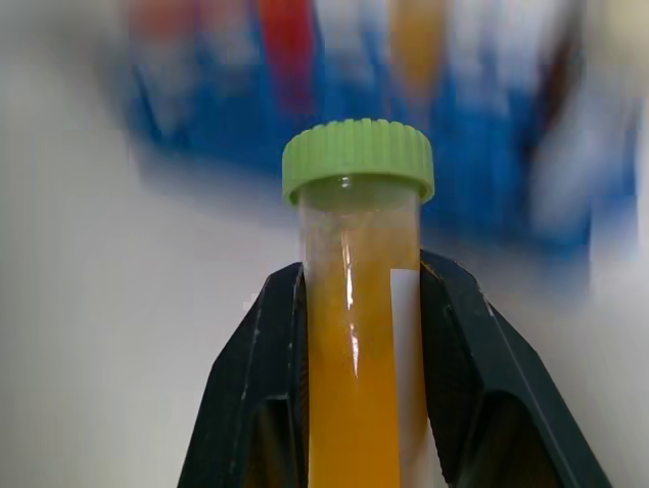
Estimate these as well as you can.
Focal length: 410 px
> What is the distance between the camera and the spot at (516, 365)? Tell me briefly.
61 mm or so.
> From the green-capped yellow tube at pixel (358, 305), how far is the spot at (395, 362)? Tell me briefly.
About 13 mm.
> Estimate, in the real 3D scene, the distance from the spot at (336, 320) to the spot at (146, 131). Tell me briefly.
I'd say 166 mm.
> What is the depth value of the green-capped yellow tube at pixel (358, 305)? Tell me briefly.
Estimated at 78 mm.
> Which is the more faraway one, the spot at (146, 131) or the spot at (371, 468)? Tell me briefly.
It's the spot at (146, 131).
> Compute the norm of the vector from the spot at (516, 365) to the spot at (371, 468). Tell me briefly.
It's about 34 mm.
